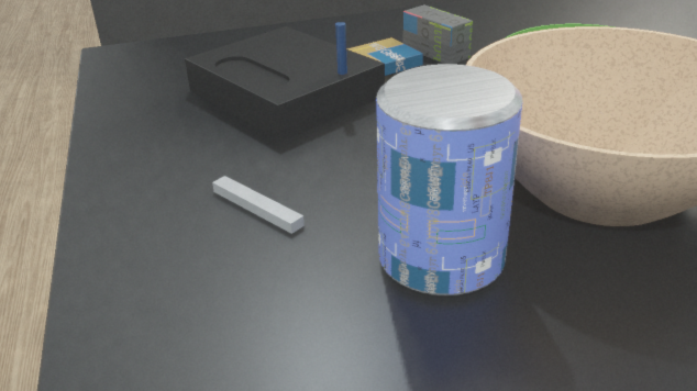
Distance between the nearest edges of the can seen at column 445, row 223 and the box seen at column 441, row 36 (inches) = 10.2
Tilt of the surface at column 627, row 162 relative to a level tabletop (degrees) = 81
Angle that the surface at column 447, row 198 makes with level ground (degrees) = 90
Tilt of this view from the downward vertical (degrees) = 57
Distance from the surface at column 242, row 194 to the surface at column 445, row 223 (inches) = 6.5
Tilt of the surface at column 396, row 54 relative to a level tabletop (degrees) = 2
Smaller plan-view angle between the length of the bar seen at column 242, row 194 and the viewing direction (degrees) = 47
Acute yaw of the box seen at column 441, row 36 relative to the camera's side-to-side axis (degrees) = 52
